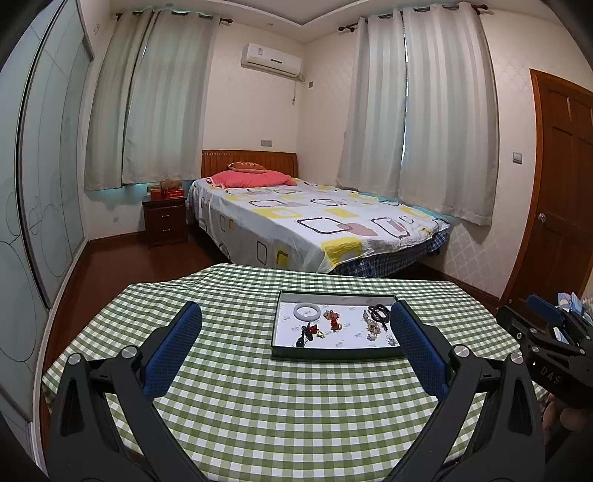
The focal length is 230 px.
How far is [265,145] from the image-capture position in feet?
9.317

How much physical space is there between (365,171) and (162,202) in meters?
2.023

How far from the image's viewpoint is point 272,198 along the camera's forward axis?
5.549ft

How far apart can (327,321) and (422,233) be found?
1.179m

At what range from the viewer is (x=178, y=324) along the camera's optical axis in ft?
0.294

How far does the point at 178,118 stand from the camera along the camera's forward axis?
6.448ft

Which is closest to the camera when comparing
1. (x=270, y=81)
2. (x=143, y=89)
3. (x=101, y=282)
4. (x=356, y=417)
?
(x=356, y=417)

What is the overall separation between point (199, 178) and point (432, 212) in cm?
236.6

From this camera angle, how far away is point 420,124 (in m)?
1.600

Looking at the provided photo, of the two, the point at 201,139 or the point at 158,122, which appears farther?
the point at 201,139

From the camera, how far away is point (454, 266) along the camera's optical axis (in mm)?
1629

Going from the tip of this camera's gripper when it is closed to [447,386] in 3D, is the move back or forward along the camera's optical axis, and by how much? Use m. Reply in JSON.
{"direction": "back", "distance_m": 0.074}

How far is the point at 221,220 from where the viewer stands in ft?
5.161

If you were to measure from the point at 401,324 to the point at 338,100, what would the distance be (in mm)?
2909

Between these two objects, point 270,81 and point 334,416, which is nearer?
point 334,416

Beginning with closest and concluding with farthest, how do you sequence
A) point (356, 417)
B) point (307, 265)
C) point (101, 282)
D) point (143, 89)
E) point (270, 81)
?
point (356, 417), point (307, 265), point (101, 282), point (143, 89), point (270, 81)

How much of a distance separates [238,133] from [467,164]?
249.6 cm

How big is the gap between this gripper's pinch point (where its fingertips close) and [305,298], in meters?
0.486

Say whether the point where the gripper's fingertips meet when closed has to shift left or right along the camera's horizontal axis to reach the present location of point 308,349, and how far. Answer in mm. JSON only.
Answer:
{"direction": "right", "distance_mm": 24}

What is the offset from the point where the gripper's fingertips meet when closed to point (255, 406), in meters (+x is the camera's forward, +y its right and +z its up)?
(0.170, -0.067, -0.241)

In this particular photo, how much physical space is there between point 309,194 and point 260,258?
1.072m

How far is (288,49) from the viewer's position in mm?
2415

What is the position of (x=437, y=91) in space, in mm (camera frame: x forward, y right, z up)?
(1367, 1208, 1269)

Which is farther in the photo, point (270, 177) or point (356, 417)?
point (270, 177)

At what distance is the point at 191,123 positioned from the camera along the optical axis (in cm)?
206.0

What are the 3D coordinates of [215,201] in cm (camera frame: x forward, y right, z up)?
(171.5, -64.2, 29.9)

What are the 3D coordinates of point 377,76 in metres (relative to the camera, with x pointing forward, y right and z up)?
(1.781, 0.818, 1.650)
